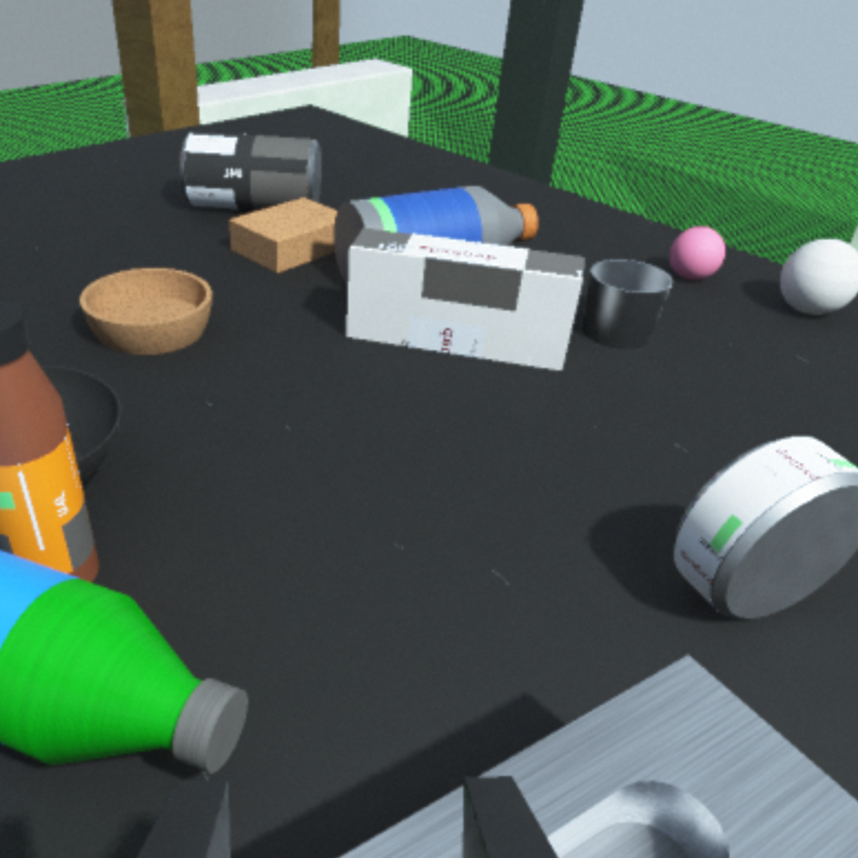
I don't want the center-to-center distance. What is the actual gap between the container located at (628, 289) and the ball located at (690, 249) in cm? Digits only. 8.9
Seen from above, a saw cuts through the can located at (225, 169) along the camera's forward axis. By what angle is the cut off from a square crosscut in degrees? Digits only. 2
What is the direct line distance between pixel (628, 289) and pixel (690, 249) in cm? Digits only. 9.5
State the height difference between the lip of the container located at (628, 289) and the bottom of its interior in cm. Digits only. 4.2
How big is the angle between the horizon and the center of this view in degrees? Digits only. 34
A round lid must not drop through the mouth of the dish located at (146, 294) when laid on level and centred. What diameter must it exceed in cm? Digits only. 8.3
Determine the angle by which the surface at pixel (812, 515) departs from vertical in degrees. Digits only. 0
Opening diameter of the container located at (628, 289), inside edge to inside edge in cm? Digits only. 5.4
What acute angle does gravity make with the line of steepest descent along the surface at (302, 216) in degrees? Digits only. 90
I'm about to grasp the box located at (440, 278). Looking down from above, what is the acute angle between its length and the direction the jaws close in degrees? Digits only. 15
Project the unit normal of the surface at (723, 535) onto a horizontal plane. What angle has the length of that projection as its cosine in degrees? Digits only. 20
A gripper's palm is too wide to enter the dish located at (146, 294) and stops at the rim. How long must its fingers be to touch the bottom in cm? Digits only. 2.0
